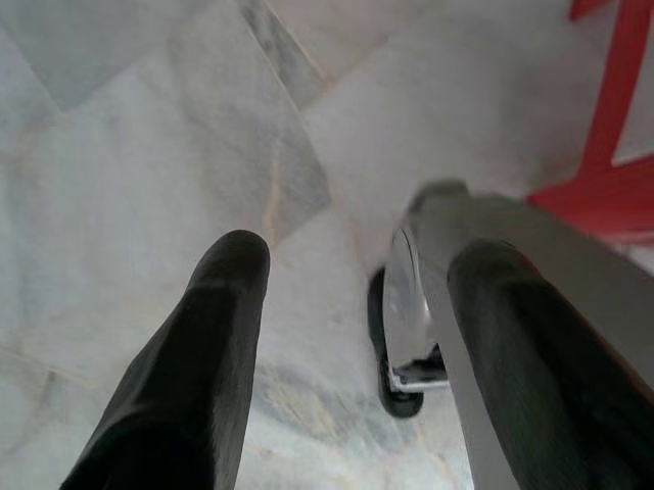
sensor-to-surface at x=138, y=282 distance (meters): 0.585
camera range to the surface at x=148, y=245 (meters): 0.583
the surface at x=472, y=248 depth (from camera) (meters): 0.100
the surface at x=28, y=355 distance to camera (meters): 0.600
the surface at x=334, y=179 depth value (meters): 0.563
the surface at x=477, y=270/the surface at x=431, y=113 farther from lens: surface at x=431, y=113
